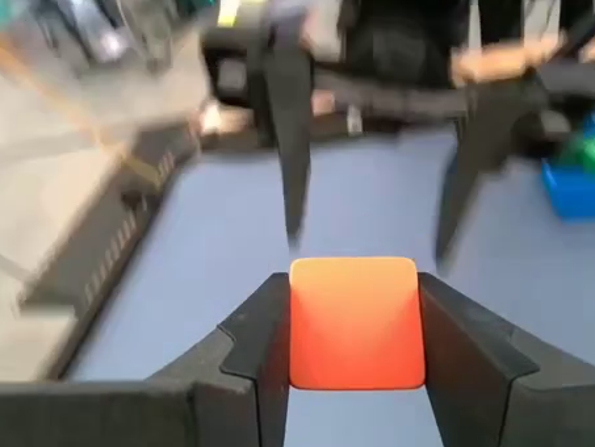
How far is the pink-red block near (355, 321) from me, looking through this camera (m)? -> around 0.095 metres
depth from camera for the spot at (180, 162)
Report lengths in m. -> around 0.699 metres
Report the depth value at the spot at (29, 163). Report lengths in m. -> around 3.405 metres
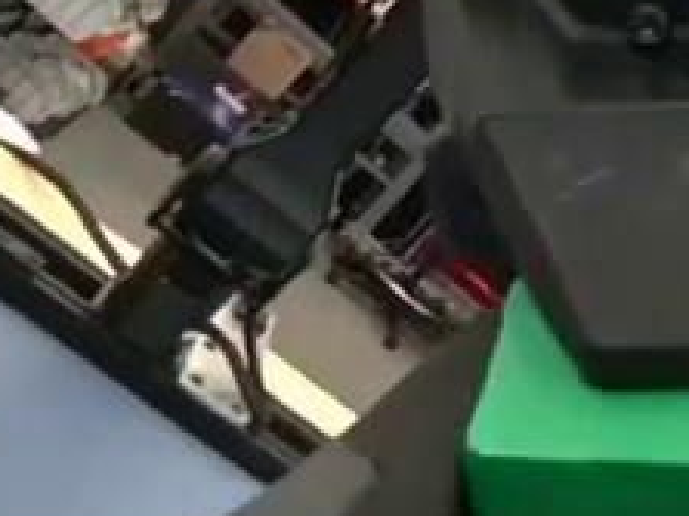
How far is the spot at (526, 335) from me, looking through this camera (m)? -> around 0.083 metres
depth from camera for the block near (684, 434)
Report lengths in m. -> around 0.069 metres
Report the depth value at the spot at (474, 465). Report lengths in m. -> around 0.072 metres
